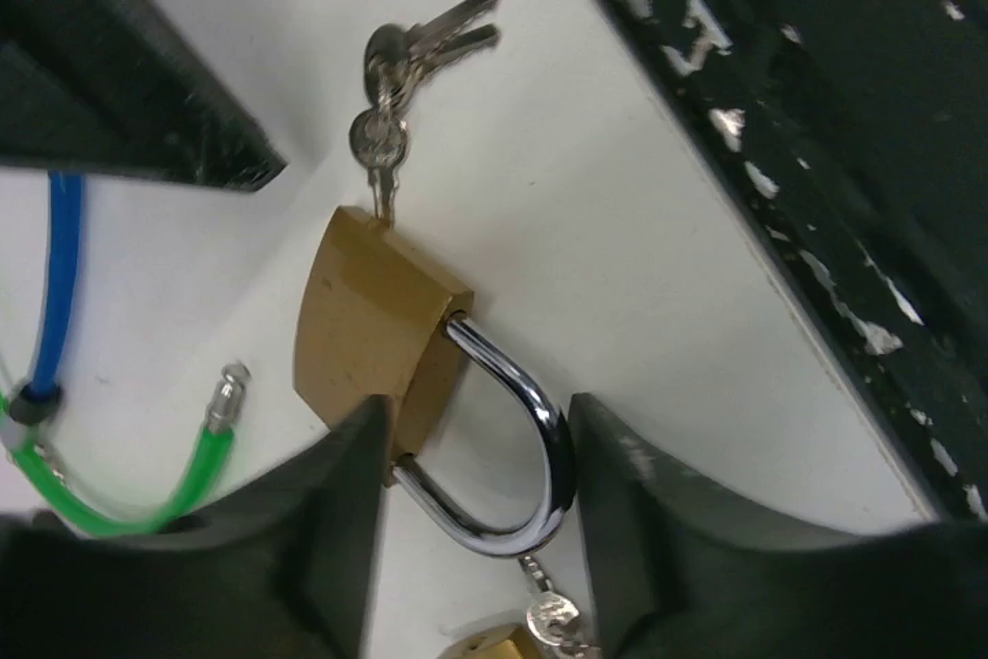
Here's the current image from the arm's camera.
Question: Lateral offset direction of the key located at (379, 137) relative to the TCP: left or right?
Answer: left

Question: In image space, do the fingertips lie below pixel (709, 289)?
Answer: yes

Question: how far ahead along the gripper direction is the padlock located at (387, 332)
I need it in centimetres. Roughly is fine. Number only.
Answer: 2

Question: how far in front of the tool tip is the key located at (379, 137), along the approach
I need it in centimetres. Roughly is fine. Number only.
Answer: 7

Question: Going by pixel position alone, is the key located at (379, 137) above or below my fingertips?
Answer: above

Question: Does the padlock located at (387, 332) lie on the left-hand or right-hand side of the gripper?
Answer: left

